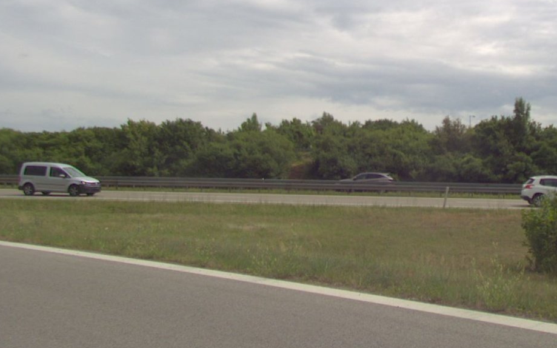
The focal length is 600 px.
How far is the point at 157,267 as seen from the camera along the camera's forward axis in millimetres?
9638

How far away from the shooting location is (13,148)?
2706 inches

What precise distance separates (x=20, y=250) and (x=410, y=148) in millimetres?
50542

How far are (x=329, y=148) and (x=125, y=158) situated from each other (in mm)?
21985

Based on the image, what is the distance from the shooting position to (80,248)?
1230 cm

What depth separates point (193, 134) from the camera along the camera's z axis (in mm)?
65823

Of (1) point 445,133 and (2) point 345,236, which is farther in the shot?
(1) point 445,133

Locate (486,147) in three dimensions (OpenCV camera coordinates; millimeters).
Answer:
(20678, -2507, 57865)

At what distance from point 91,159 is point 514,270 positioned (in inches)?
2245

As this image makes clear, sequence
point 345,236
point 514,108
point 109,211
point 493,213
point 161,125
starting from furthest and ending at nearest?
point 161,125
point 514,108
point 109,211
point 493,213
point 345,236

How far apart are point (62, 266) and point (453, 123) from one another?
55728 millimetres

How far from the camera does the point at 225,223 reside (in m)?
22.4

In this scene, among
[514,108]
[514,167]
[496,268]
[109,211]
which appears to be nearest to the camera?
[496,268]

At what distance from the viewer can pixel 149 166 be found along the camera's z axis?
205 ft

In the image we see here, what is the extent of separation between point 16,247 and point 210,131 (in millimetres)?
56225

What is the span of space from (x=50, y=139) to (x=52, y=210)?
44.2 meters

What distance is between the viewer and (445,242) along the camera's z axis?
63.6 ft

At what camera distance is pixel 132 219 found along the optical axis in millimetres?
24303

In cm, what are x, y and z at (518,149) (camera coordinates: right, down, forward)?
(2358, -233, 5694)

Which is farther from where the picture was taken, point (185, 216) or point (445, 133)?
point (445, 133)

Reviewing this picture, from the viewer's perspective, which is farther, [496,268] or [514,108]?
[514,108]

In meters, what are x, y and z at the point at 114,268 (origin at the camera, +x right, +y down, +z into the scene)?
(-2.48, 1.41, 9.76)

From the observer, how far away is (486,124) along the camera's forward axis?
59.0 meters
